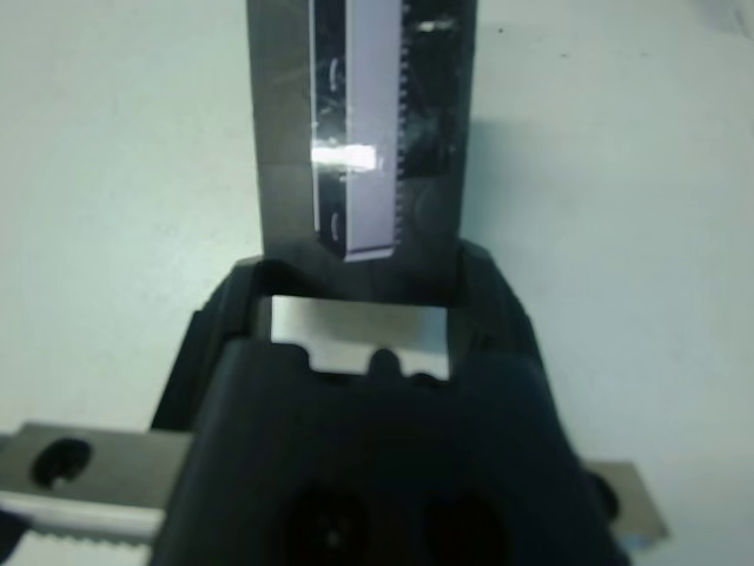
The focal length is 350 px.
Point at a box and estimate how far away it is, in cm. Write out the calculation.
Pixel: (362, 81)
Edge pixels: (257, 152), (465, 152)
Size in the image = 465 - 257 = 208 px
Physical size ≈ 5.3 cm
Distance from the camera = focal length * physical size / size in the image = 350 * 5.3 / 208 = 8.9 cm
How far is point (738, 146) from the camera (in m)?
0.134
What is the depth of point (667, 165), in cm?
13.4
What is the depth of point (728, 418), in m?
0.107
